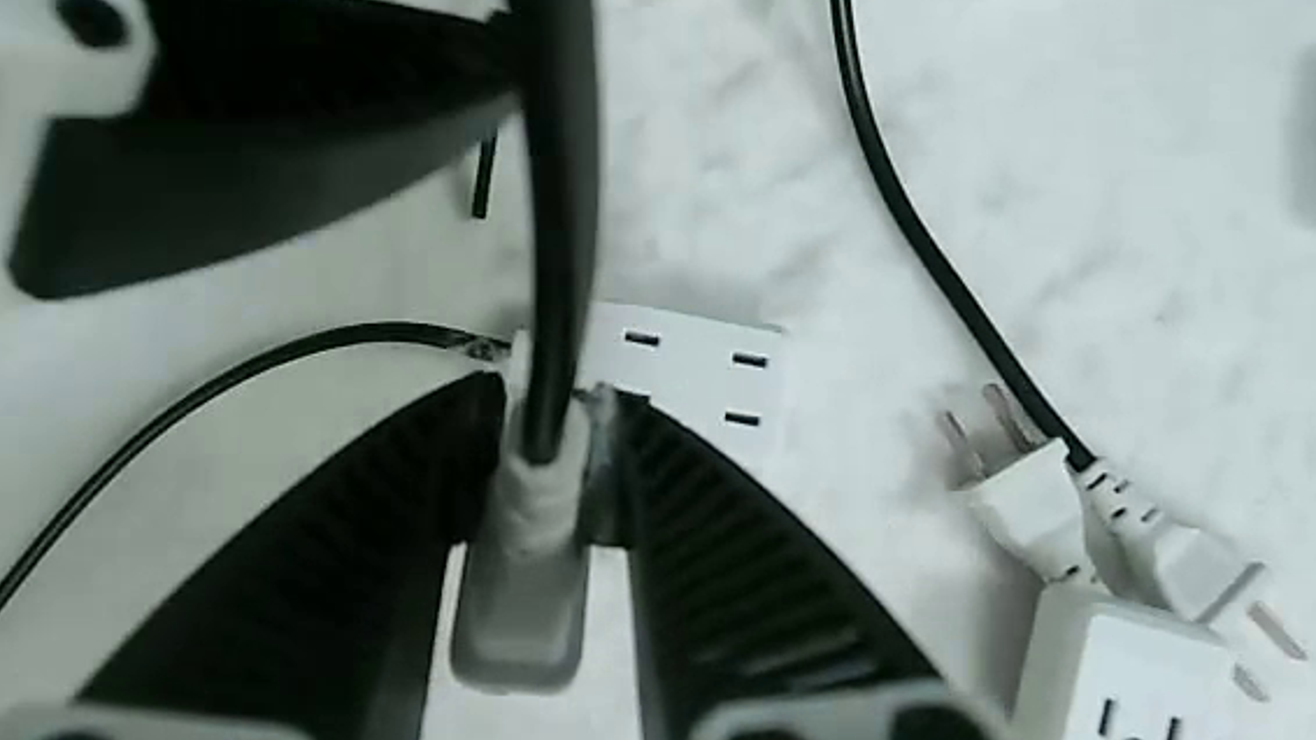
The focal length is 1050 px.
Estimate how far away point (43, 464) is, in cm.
21.2
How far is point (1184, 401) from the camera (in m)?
0.234
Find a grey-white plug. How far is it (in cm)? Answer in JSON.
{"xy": [519, 559], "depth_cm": 12.2}
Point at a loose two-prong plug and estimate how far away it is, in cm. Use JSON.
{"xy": [1031, 510], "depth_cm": 21.3}
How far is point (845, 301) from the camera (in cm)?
23.5
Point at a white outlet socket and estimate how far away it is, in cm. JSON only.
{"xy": [682, 371], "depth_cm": 22.0}
